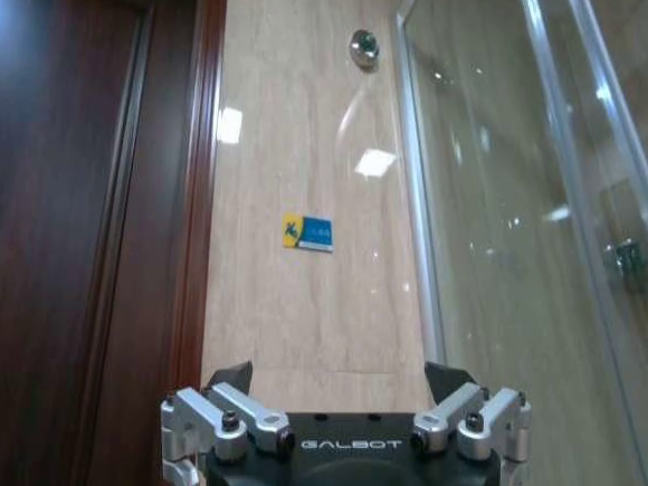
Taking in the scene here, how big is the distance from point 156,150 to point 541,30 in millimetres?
819

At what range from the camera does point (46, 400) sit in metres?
0.658

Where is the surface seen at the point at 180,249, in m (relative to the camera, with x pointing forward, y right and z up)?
(0.703, -0.280, -0.010)

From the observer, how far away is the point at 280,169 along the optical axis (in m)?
0.846

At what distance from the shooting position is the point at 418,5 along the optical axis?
3.462ft

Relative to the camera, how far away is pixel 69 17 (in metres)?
0.888

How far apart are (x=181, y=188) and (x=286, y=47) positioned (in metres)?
0.414

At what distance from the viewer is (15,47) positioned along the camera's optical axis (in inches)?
32.28

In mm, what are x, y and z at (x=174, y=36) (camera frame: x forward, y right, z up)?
(969, -398, 414)

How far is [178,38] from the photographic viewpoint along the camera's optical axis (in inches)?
38.16

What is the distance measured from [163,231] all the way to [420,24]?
0.816 m

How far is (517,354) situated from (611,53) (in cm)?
38.4

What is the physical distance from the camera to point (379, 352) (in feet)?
2.588

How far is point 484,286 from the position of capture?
723 millimetres

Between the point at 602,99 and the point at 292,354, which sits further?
the point at 292,354

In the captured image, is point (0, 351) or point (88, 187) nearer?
point (0, 351)

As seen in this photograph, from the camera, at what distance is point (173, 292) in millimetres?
687

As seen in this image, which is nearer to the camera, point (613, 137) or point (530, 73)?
point (613, 137)

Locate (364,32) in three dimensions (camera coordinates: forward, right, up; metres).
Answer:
(1.047, 0.117, 0.451)

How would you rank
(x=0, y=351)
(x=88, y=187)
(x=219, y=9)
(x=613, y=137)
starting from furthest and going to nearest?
(x=219, y=9) → (x=88, y=187) → (x=0, y=351) → (x=613, y=137)

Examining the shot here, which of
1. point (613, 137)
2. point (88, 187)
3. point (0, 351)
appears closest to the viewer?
point (613, 137)

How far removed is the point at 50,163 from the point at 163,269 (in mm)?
294

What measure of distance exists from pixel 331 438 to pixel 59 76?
100.0 cm
